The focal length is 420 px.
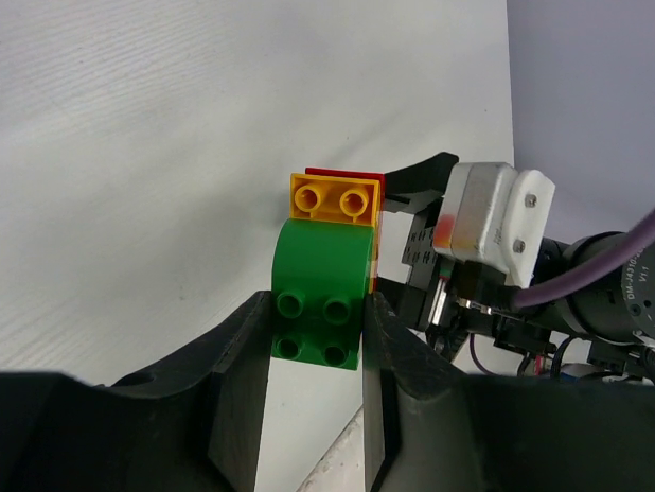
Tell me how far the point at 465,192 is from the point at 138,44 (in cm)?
19.8

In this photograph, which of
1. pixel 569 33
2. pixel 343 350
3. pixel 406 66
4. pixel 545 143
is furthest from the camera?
pixel 545 143

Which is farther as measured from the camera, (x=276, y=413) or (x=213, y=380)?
(x=276, y=413)

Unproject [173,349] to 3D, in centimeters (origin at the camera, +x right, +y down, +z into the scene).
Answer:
(-10.7, 7.1, 28.4)

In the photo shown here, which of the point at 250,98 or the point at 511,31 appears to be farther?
the point at 511,31

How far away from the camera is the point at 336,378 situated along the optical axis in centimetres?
43.2

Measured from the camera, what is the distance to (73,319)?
0.763 feet

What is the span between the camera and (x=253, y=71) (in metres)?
0.295

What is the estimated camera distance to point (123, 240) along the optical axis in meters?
0.246

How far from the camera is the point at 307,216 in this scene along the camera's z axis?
150 millimetres

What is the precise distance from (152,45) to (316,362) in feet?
0.688

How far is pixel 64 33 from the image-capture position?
0.208 metres

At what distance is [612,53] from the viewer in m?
0.582

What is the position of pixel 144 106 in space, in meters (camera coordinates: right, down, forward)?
(-0.107, -0.082, 0.243)

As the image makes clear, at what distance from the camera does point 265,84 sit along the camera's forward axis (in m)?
0.304

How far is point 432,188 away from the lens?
23.3 cm

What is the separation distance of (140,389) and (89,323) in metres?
0.211

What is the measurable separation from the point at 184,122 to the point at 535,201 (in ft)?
0.684

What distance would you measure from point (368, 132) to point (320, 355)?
30.4 cm

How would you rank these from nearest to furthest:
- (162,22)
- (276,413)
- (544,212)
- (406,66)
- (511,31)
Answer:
1. (544,212)
2. (162,22)
3. (276,413)
4. (406,66)
5. (511,31)

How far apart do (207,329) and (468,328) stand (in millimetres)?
182

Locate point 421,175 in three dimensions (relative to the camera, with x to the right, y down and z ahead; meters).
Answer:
(0.055, -0.041, 0.244)

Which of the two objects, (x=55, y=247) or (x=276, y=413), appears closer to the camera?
(x=55, y=247)
